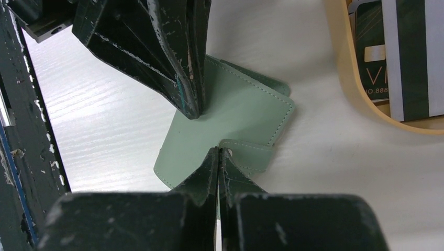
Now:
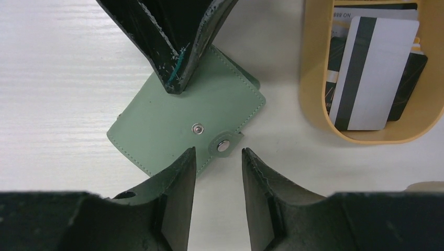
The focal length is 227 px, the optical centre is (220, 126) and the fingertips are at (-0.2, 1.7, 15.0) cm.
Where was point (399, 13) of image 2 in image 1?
out of view
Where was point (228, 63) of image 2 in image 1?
[241, 75]
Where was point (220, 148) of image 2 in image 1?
[254, 163]
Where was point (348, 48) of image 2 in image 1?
[388, 11]
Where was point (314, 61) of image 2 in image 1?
[340, 41]
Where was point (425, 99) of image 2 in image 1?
out of view
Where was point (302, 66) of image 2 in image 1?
[335, 52]
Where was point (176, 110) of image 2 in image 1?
[201, 134]
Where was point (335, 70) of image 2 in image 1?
[378, 44]
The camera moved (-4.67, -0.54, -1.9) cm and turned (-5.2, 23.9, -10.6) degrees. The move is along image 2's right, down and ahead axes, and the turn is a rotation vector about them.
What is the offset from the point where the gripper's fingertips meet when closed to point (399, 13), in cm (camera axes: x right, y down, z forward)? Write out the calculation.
In image 1: out of view, so can't triangulate
Depth by eye ≈ 17.0 cm
Right of the camera = (x - centre x) * depth / focal length = (399 - 220) * 17.0 / 227 = 13.4 cm
Down from the camera = (y - centre y) * depth / focal length = (13 - 126) * 17.0 / 227 = -8.5 cm
Offset = (right, down, depth) - fingertips = (13.4, -8.5, 17.0) - (-0.2, 1.7, 15.0) = (13.6, -10.2, 2.0) cm
Between the fingers? no
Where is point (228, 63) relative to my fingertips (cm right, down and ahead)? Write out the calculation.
In image 1: (241, 75)
Lens distortion: small
With the camera's turn undone = (241, 75) rotated by (5.2, -23.9, 10.6) degrees = (155, 46)
Parallax in x = 155 - 228 = -73 px
Pixels from centre = 155 - 220 = -65 px
Depth = (focal length * move right - pixels from centre * move ahead) / parallax = (227 * (-4.67) - (-65) * (-1.9)) / (-73) = (-1060.09 - 123.5) / (-73) = -1183.59 / (-73) = 16.2 cm
Right of the camera = (x - centre x) * depth / focal length = (228 - 220) * 16.2 / 227 = 0.6 cm
Down from the camera = (y - centre y) * depth / focal length = (63 - 126) * 16.2 / 227 = -4.5 cm
Offset = (right, down, depth) - fingertips = (0.6, -4.5, 16.2) - (-0.2, 1.7, 15.0) = (0.8, -6.2, 1.2) cm
Between the fingers? no
